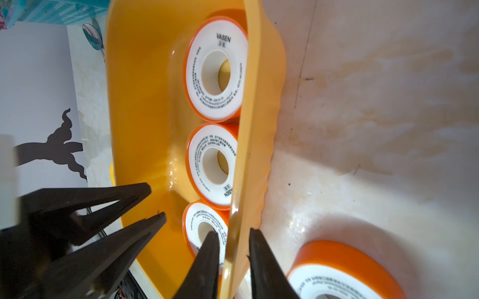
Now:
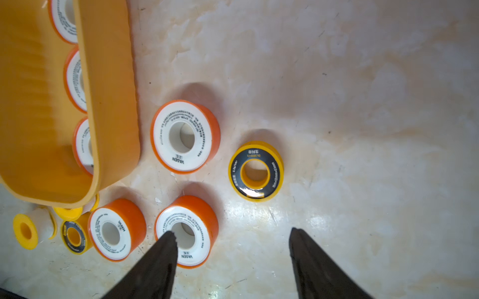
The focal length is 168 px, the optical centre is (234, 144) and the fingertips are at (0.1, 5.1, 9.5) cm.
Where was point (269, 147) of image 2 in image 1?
out of view
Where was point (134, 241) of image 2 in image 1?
out of view
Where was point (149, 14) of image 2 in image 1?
[318, 89]
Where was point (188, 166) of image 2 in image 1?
out of view
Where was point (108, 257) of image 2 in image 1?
out of view
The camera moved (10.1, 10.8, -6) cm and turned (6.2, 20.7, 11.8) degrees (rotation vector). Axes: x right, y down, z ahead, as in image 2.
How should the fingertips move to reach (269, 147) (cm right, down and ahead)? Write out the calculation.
Same point in image 1: out of view, so can't triangulate
Depth ≈ 16.5 cm
Right of the camera = (x - centre x) * depth / focal length = (269 - 234) * 16.5 / 168 = 3.4 cm
Down from the camera = (y - centre y) * depth / focal length = (147 - 144) * 16.5 / 168 = 0.3 cm
Offset = (right, down, depth) - fingertips = (3.4, 0.3, 16.5) - (0.1, 5.1, 9.5) = (3.3, -4.8, 7.0) cm
Between the fingers? no
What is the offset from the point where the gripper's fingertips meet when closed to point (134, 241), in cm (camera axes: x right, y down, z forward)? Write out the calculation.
Same point in image 1: out of view, so can't triangulate
Depth ≈ 21.8 cm
Right of the camera ≈ -12.9 cm
Down from the camera ≈ 11.7 cm
Offset = (right, down, depth) - fingertips = (-12.9, 11.7, 21.8) - (0.1, 5.1, 9.5) = (-13.0, 6.6, 12.3) cm
Between the fingers? no
